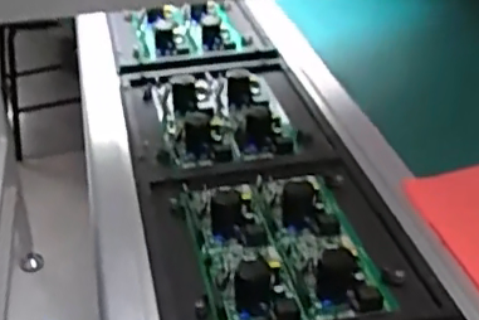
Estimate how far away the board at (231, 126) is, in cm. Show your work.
Edge pixels: (155, 156), (327, 141)
Real size ≈ 20.9 cm
Size in the image = √((327 - 155)² + (156 - 141)²) = 173 px
Focal length ≈ 720 px
Depth = focal length · real size / size in the image = 720 · 20.9 / 173 = 87.0 cm
